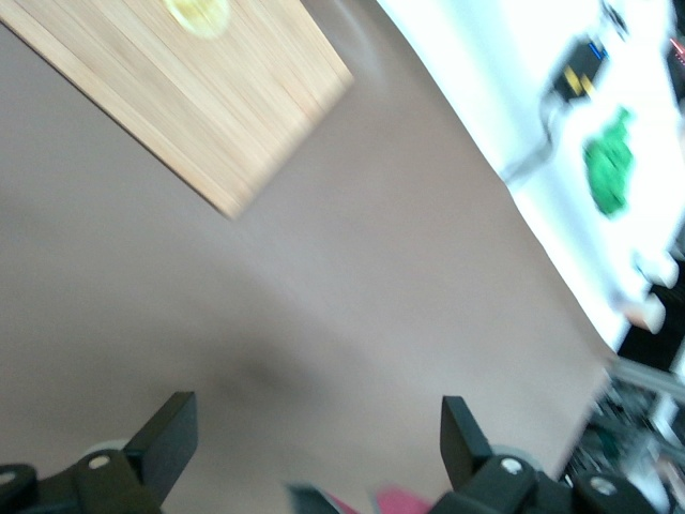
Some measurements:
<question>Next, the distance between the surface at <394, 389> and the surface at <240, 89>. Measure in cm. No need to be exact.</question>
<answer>Estimated: 50 cm.</answer>
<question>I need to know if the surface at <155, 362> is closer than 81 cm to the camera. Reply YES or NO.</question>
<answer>YES</answer>
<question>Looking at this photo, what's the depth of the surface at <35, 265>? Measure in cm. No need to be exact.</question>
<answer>Around 39 cm.</answer>
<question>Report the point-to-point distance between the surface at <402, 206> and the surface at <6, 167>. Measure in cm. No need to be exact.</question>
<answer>The distance is about 46 cm.</answer>
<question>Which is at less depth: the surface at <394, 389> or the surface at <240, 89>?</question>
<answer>The surface at <240, 89>.</answer>
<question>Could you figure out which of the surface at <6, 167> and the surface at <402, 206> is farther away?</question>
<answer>I'd go with the surface at <402, 206>.</answer>
